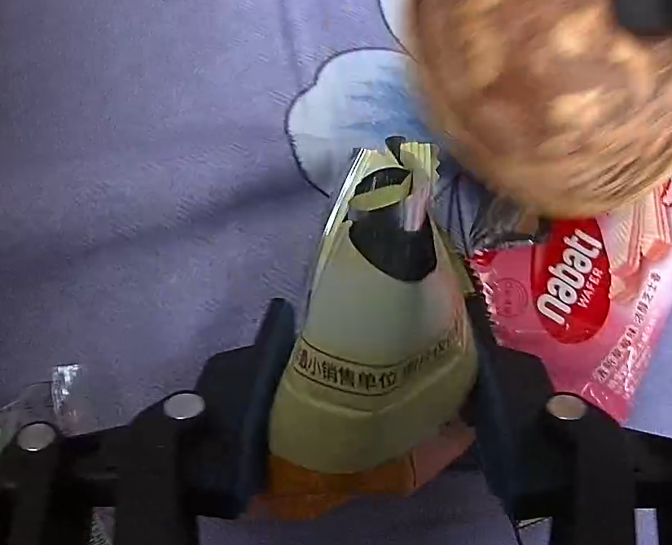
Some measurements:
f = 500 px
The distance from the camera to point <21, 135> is 0.145 m.
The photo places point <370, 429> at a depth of 0.087 m.
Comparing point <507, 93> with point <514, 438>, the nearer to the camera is point <514, 438>.
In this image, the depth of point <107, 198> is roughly 0.145 m.
